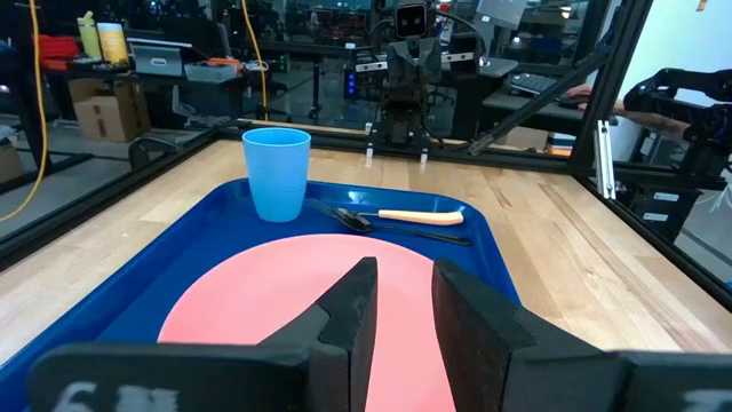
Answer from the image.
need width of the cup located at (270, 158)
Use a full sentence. The real-world width of the cup located at (270, 158) is close to 6.8 centimetres.
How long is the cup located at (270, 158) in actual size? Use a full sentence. The length of the cup located at (270, 158) is about 11.8 centimetres.
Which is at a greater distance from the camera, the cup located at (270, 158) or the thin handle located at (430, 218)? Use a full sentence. Comparing the thin handle located at (430, 218) and the cup located at (270, 158), the more distant object is the thin handle.
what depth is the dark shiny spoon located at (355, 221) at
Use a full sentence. By my estimate, the dark shiny spoon located at (355, 221) is 46.7 centimetres from the camera.
